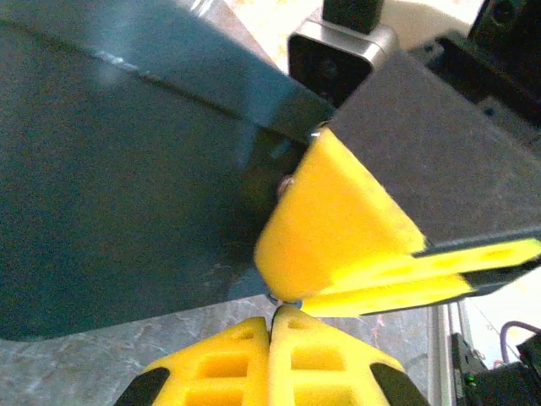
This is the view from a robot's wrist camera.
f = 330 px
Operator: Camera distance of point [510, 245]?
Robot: 64 mm
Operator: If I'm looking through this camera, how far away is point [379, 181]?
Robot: 67 mm
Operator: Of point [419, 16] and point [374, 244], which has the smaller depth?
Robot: Point [374, 244]
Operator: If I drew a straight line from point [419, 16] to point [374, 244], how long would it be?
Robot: 113 mm
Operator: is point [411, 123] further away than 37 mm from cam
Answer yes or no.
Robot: Yes
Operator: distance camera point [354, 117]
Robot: 73 mm
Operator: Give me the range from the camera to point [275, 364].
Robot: 64 mm
